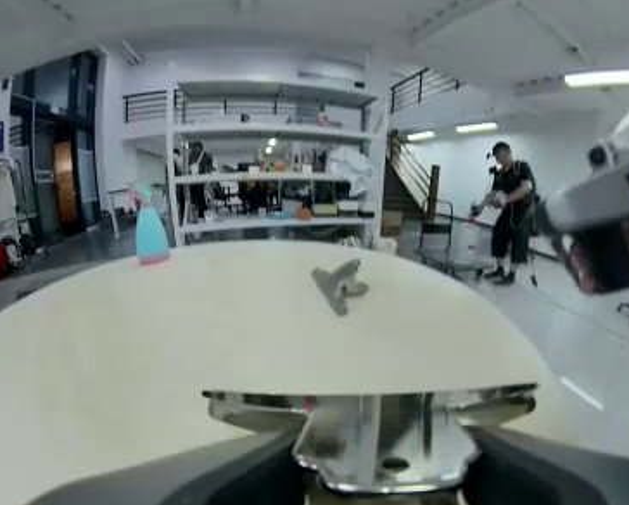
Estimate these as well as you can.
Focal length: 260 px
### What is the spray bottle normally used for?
It is used to spray liquid, such as water or cleaner, onto things.

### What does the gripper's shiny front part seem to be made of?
It seems to be made of polished metal.

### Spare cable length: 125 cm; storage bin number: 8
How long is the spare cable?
125 cm

### How far from the camera would you say pixel 422,237 is? Tell me briefly.
Estimated at 3.29 meters.

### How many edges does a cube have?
12 edges

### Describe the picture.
A wide-angle view from a gripper shows a pale round table with a grey clip and a spray bottle on it, in a workshop with shelves and a person standing on the right.

